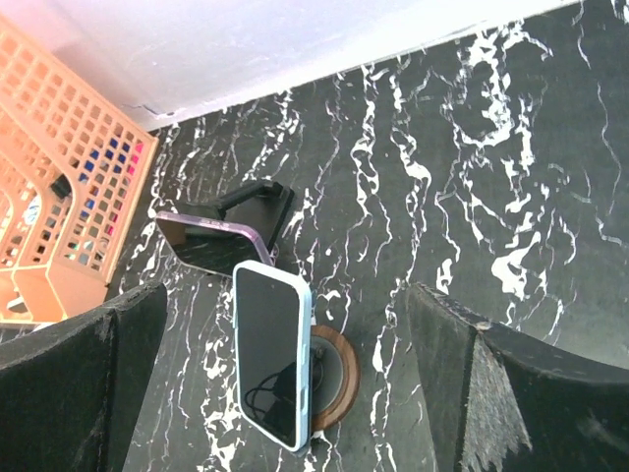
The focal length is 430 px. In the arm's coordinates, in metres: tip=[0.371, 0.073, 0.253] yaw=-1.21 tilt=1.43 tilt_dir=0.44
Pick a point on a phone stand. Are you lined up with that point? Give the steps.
Phone stand: pixel (256, 206)
Going straight down, the gripper lands at: (447, 399)
Error right in the image ≈ -0.184 m
Error up in the image ≈ 0.238 m
Image right, in the arm's axes = (cos(yaw), sin(yaw)) = (cos(-1.21), sin(-1.21)) = (0.353, -0.936)
Image up, in the arm's axes = (-sin(yaw), cos(yaw)) = (0.936, 0.353)
Move = error right × image right + error up × image up = -0.184 × (0.353, -0.936) + 0.238 × (0.936, 0.353) = (0.158, 0.256) m
Target = tip + move = (0.371, 0.073) + (0.158, 0.256) = (0.529, 0.329) m
Length of the move = √(0.158² + 0.256²) = 0.301 m
Lined up (within 0.02 m)? 0.301 ≥ 0.02, so no
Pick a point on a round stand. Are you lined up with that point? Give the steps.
Round stand: pixel (336, 373)
Going straight down, the gripper lands at: (447, 399)
Error right in the image ≈ -0.088 m
Error up in the image ≈ 0.029 m
Image right, in the arm's axes = (cos(yaw), sin(yaw)) = (cos(-1.21), sin(-1.21)) = (0.353, -0.936)
Image up, in the arm's axes = (-sin(yaw), cos(yaw)) = (0.936, 0.353)
Move = error right × image right + error up × image up = -0.088 × (0.353, -0.936) + 0.029 × (0.936, 0.353) = (-0.004, 0.093) m
Target = tip + move = (0.371, 0.073) + (-0.004, 0.093) = (0.367, 0.166) m
Length of the move = √((-0.004)² + 0.093²) = 0.093 m
Lined up (within 0.02 m)? 0.093 ≥ 0.02, so no
